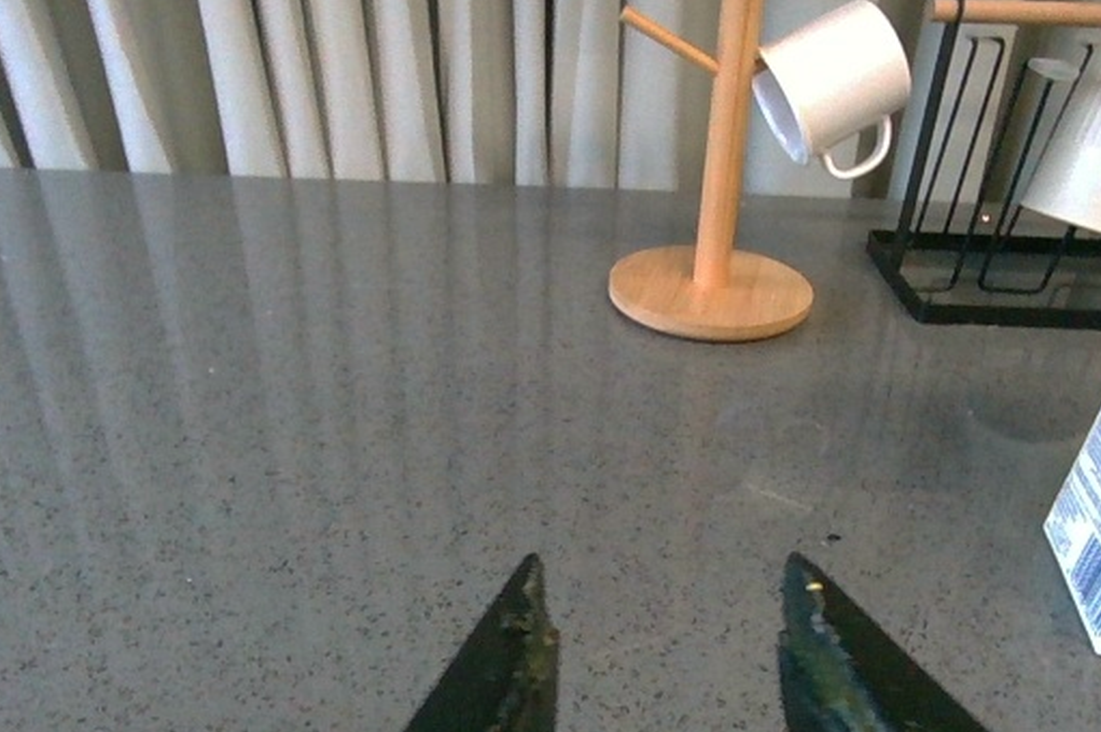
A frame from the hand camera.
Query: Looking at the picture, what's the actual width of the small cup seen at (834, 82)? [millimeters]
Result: I'd estimate 81 mm.
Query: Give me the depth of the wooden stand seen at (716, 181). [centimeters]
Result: Roughly 49.5 cm.
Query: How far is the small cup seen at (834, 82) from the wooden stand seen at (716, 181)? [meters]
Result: roughly 0.082 m
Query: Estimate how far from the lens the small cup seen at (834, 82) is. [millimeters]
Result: 451 mm.
